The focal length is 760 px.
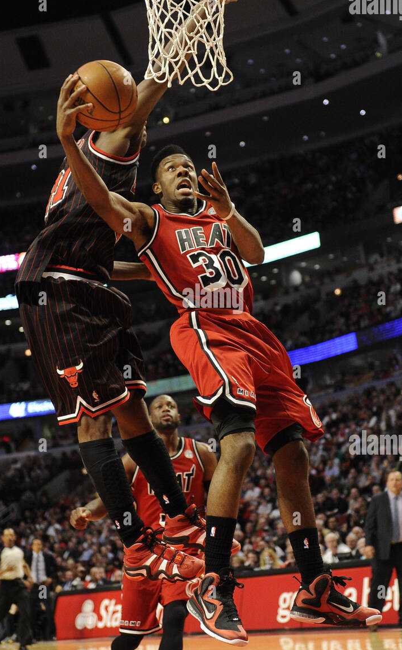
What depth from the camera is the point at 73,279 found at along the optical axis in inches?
161

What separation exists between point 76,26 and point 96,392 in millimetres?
24720

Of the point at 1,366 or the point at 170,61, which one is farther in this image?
the point at 1,366

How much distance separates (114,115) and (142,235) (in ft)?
2.21

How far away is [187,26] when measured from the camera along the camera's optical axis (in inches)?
184

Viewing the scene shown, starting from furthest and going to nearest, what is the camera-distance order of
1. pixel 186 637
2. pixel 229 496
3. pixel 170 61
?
pixel 186 637, pixel 170 61, pixel 229 496

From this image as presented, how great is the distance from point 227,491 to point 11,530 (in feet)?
29.2

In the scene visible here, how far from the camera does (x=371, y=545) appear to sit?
30.6ft

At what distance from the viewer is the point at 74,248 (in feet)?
13.6

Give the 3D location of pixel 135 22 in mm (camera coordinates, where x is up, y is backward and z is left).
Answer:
(10031, -25291, 2164)

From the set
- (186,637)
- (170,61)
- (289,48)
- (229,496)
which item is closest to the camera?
(229,496)

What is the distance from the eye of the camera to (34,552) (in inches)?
542

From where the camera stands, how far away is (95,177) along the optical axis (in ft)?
12.5

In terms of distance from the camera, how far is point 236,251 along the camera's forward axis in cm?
449

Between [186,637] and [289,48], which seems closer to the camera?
[186,637]

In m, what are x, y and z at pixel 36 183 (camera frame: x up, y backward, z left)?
(5.51, -29.67, 6.38)

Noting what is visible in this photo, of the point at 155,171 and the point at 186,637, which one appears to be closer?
the point at 155,171

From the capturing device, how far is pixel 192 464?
20.2 ft

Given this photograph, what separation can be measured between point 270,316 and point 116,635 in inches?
580

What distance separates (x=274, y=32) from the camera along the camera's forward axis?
25.2 m

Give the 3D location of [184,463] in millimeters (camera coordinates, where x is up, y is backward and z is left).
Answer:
(-1121, -6163, 135)

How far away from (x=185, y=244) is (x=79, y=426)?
1.16 meters

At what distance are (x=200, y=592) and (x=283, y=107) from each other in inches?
938
